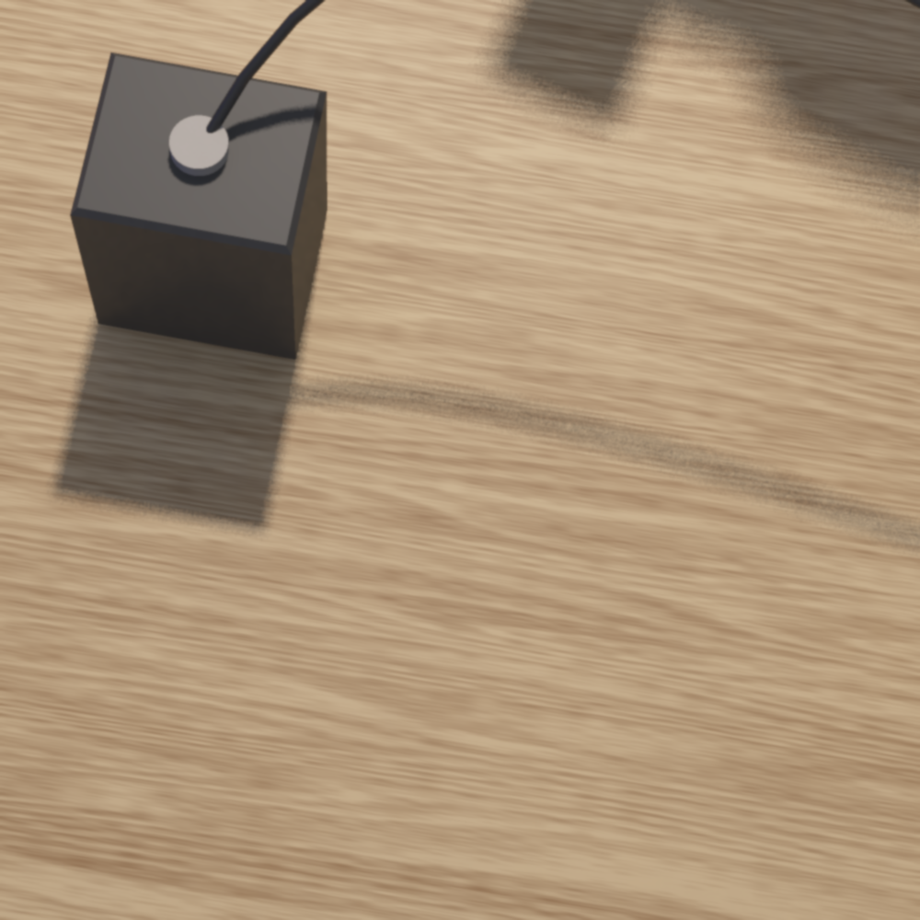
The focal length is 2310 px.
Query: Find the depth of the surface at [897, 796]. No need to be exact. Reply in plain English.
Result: 73 cm.
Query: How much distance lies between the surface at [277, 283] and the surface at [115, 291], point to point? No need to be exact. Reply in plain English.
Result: ~6 cm
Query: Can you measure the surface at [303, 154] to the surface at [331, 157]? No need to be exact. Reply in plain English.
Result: Just about 10 cm.
